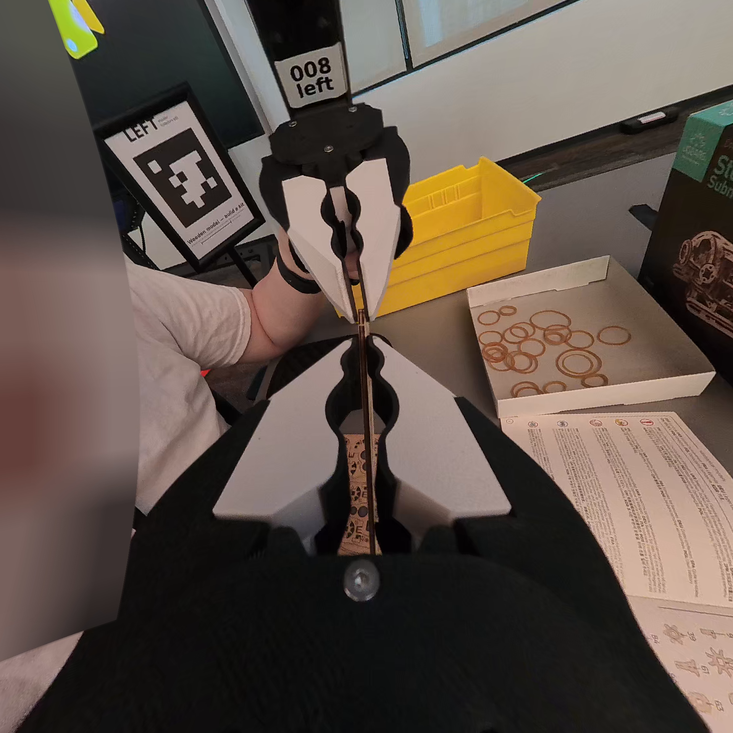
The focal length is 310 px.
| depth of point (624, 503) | 22.1 centimeters |
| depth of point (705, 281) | 26.9 centimeters |
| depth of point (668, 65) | 195.9 centimeters |
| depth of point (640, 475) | 23.1 centimeters |
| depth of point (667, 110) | 209.8 centimeters |
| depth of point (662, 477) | 22.6 centimeters |
